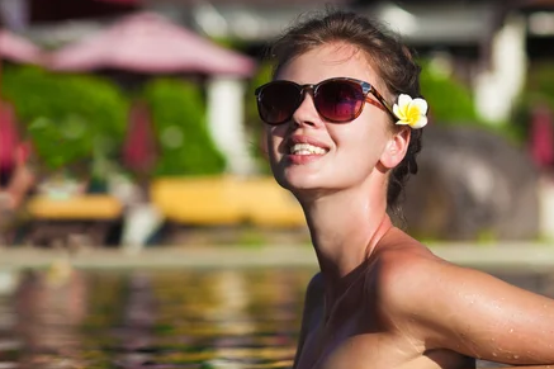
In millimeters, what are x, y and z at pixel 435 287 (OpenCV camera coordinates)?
(455, 295, 4919)

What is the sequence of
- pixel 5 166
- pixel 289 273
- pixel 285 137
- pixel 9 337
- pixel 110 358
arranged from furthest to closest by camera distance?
pixel 5 166 → pixel 289 273 → pixel 9 337 → pixel 110 358 → pixel 285 137

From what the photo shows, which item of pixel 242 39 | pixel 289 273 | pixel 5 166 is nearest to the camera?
pixel 289 273

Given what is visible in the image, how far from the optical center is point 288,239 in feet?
76.5

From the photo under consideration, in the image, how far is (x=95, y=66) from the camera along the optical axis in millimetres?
25830

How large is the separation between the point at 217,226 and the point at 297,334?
1375 centimetres

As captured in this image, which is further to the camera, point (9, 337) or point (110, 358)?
point (9, 337)

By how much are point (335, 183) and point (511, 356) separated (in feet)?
2.43

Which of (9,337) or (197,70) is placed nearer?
(9,337)

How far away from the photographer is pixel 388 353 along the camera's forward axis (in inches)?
204

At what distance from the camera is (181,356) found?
9.02m

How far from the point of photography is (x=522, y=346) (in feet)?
16.6

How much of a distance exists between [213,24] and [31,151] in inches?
608

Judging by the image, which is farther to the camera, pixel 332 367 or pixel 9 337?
pixel 9 337

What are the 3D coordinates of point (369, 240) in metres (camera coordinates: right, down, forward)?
(0.29, 0.17, 5.34)

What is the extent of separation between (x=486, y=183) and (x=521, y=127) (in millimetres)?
13520

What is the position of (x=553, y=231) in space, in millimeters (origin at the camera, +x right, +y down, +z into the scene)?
(4271, 725, 26450)

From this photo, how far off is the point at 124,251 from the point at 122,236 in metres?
1.60

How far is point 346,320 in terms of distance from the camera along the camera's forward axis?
5368 millimetres

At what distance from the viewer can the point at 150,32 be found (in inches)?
1025

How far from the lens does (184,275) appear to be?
17.9 metres

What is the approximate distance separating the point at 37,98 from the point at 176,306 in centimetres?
1609

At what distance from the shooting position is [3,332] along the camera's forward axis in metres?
11.0
